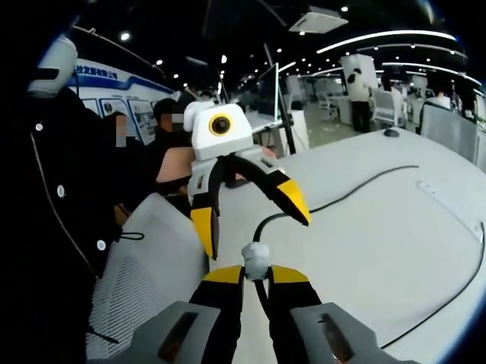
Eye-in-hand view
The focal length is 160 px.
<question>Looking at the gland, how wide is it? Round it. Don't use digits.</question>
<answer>Two centimetres</answer>
